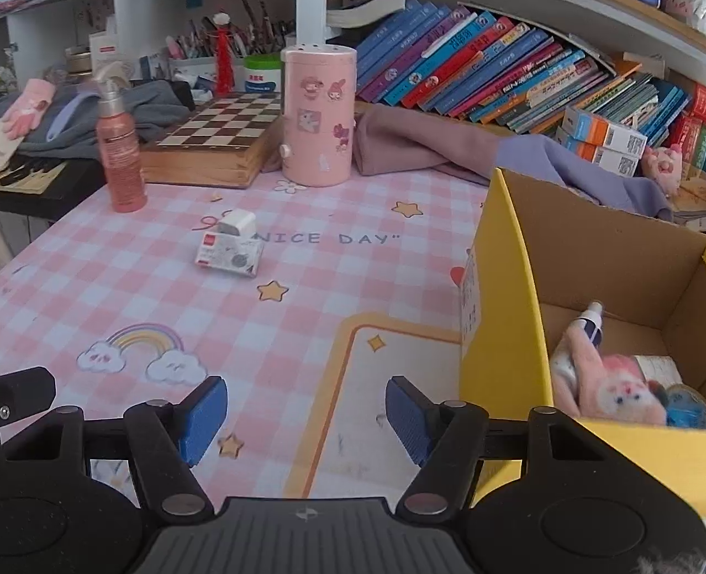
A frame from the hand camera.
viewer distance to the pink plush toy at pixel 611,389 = 23.4 cm
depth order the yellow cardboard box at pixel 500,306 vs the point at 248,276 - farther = the point at 248,276
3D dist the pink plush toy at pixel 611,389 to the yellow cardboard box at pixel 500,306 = 11.0 cm
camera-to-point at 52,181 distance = 44.4 cm
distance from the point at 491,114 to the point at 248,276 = 50.7 cm
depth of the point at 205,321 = 30.6 cm
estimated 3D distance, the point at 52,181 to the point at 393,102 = 54.3 cm
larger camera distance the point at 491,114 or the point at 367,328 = the point at 491,114
